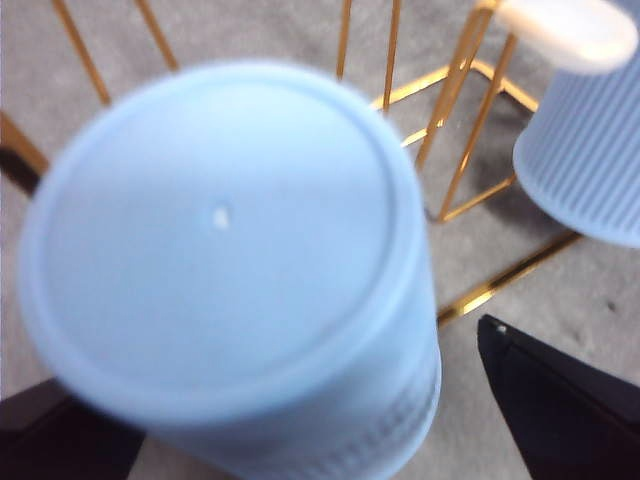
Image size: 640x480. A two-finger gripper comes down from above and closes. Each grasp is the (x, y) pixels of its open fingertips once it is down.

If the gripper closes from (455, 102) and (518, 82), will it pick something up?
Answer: Yes

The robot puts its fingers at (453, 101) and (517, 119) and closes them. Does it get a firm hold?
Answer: Yes

